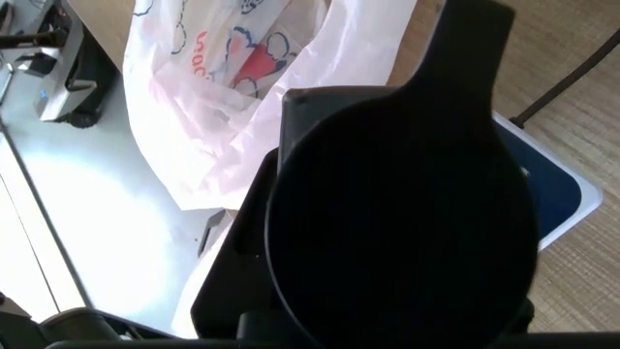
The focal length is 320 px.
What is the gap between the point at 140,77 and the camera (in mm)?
237

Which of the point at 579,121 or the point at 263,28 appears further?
the point at 263,28

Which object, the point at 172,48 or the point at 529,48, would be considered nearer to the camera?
the point at 529,48

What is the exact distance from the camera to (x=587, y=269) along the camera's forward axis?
170 mm

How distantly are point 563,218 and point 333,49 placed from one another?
0.438ft

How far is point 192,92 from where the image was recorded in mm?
264

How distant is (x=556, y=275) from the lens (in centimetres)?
17.7

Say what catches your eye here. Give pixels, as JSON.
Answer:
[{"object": "canister", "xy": [397, 223]}]

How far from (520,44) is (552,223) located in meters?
0.122

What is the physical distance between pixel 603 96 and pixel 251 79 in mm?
246

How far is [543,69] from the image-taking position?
18.7 centimetres

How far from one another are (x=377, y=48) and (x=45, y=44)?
212.4cm

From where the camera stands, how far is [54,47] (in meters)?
1.644

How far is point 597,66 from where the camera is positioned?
6.87 inches

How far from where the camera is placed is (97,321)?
527 millimetres

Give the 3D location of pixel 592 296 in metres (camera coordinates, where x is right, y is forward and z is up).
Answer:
(0.150, 0.168, -0.067)

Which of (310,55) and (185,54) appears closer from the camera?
(310,55)

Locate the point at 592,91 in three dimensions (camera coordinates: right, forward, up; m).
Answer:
(0.156, 0.174, 0.044)
